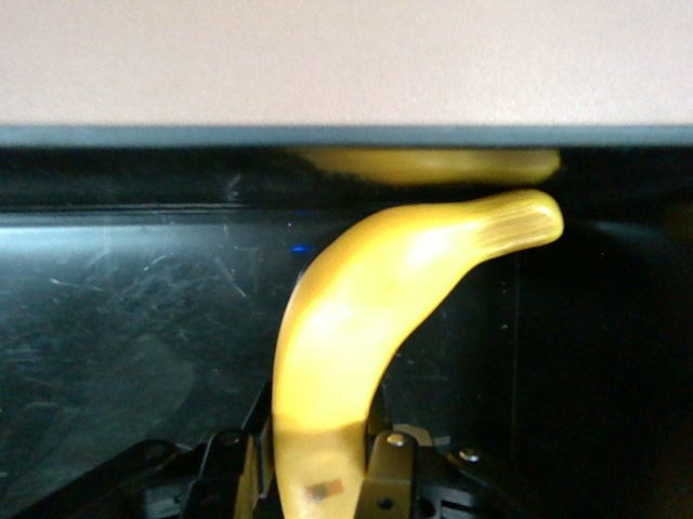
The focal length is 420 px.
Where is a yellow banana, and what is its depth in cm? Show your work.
Pixel: (393, 167)
Endpoints: (316, 165), (556, 167)
Span in pixels = √((556 - 316)² + (167 - 165)²) = 240 px
Real span ≈ 5.4 cm
Distance from the camera = focal length × real span / span in pixels = 420 × 5.4 / 240 = 9.4 cm
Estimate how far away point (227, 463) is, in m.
0.106
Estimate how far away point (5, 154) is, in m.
0.077
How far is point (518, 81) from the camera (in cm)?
7.7
